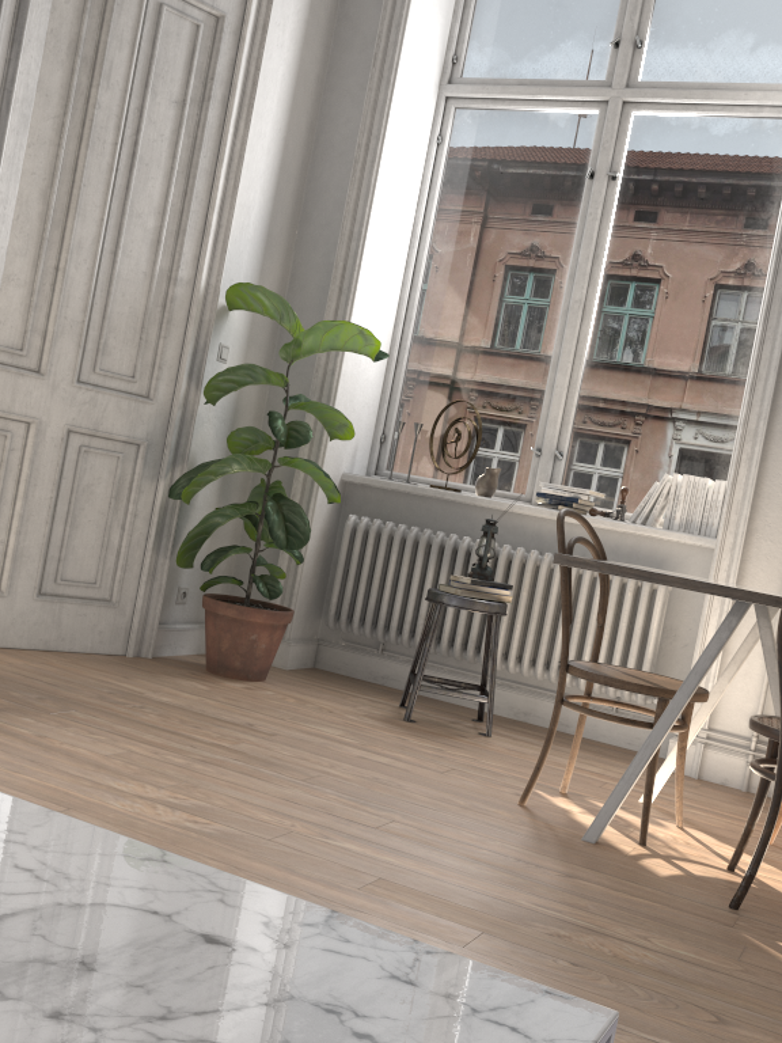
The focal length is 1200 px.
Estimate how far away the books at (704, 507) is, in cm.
512.3
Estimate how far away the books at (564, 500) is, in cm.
536.7
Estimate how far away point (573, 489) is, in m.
5.354
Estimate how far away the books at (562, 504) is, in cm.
537.0
